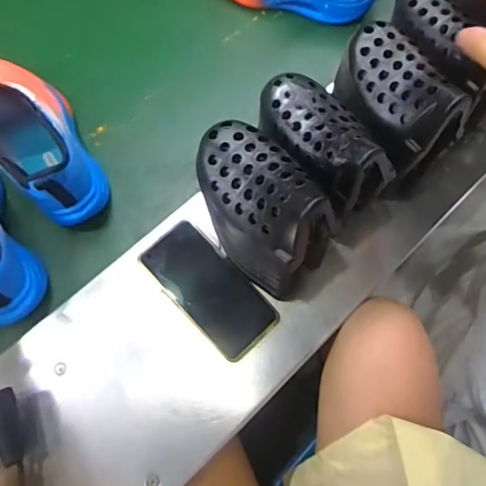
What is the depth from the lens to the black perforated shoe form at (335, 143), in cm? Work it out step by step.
Edges: (269, 80), (377, 195)
Real span parallel to the image plane: about 15.1 cm
Span in the image = sqrt((377 - 269)^2 + (195 - 80)^2) = 158 px
Focal length: about 440 px
Depth = focal length * real span / span in the image = 440 * 15.1 / 158 = 42.1 cm
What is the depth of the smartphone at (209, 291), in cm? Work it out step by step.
Edges: (161, 236), (257, 342)
Real span parallel to the image plane: about 16.0 cm
Span in the image = sqrt((257 - 161)^2 + (342 - 236)^2) = 143 px
Depth = focal length * real span / span in the image = 440 * 16.0 / 143 = 49.2 cm
